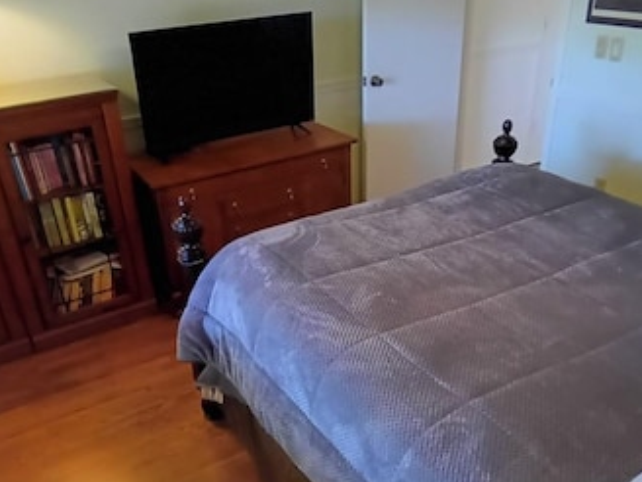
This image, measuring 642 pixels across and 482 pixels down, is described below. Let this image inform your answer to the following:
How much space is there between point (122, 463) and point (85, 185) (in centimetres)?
119

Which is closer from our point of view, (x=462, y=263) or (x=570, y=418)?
(x=570, y=418)

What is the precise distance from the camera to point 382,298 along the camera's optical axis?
5.49 ft

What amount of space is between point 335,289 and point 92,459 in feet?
3.69

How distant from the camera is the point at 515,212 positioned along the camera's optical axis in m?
2.16

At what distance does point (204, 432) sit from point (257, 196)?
3.86ft

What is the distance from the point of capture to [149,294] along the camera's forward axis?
2957 mm

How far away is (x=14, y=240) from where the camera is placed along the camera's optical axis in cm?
254

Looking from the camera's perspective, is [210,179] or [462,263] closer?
[462,263]

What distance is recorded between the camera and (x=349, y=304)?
165 cm

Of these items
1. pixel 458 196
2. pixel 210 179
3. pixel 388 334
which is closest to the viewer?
pixel 388 334

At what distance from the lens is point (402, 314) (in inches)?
63.0

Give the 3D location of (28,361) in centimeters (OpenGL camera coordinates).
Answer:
(-126, -52, -265)

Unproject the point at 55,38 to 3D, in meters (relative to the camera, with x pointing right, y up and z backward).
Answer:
(-1.15, 0.87, -2.76)

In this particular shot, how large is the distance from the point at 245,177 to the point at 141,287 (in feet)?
2.31

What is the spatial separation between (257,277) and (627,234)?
115cm

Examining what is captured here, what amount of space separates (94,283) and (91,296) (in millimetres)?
68

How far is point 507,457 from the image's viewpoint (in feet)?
3.80

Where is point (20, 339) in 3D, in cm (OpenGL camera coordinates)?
(-130, -43, -267)

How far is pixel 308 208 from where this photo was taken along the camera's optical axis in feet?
10.4

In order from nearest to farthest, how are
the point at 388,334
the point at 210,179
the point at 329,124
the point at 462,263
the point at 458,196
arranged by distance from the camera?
the point at 388,334
the point at 462,263
the point at 458,196
the point at 210,179
the point at 329,124

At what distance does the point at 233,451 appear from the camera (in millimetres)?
2158

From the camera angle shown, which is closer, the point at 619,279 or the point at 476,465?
the point at 476,465
